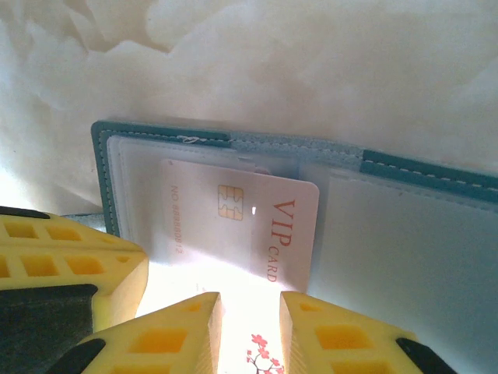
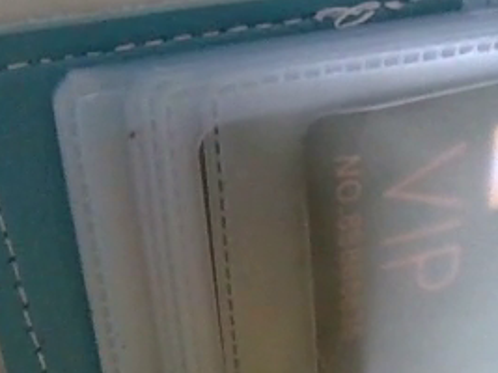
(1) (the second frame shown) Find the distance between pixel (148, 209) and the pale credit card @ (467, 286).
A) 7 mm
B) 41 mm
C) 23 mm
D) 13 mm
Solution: B)
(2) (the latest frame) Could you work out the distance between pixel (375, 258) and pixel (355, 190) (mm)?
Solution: 9 mm.
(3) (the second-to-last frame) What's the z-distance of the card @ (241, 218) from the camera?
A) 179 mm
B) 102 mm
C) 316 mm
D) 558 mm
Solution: B)
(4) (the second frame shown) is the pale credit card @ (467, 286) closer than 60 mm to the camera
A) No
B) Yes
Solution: A)
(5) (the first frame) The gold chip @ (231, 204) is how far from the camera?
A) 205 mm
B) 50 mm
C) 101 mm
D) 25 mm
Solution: C)
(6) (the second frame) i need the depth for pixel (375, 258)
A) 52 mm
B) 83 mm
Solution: B)
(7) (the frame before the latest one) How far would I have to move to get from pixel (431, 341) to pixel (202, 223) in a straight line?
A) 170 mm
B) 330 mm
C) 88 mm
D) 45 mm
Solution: C)
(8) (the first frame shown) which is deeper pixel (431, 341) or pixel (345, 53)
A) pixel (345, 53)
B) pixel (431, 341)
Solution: B)
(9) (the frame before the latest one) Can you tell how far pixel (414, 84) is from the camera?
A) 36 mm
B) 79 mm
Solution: B)
